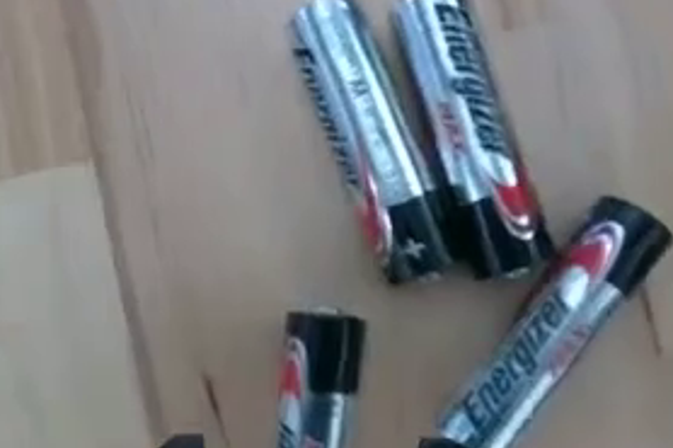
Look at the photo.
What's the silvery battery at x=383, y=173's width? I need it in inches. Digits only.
0.5

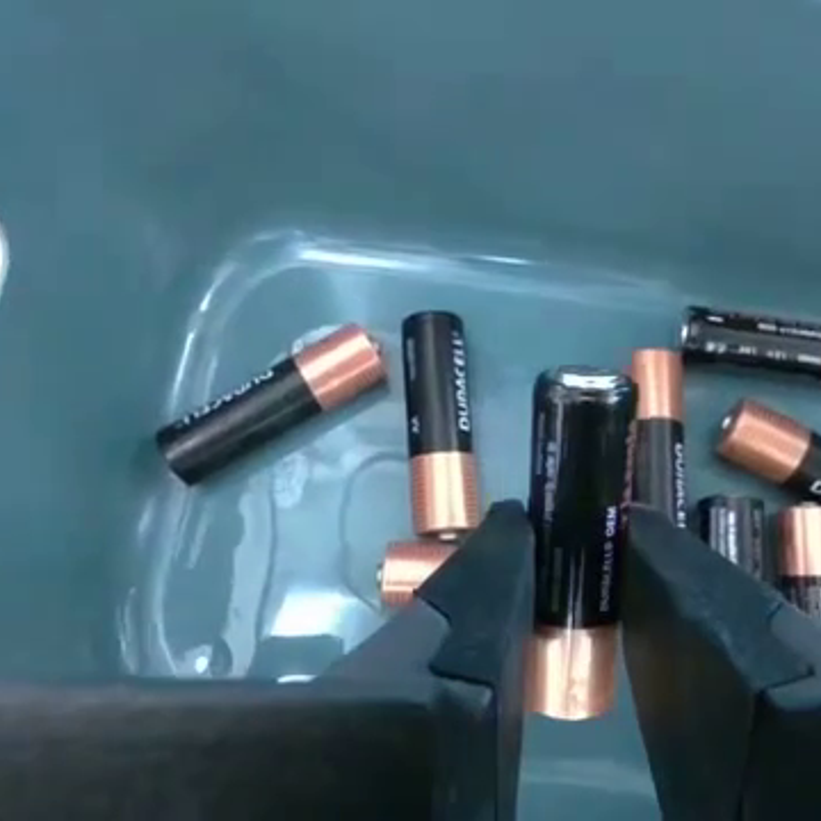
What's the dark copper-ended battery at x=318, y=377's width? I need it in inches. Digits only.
0.5

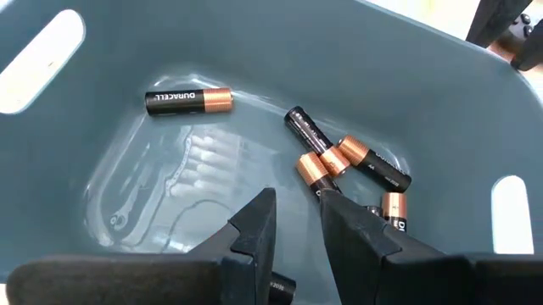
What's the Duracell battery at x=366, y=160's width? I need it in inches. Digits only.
0.5

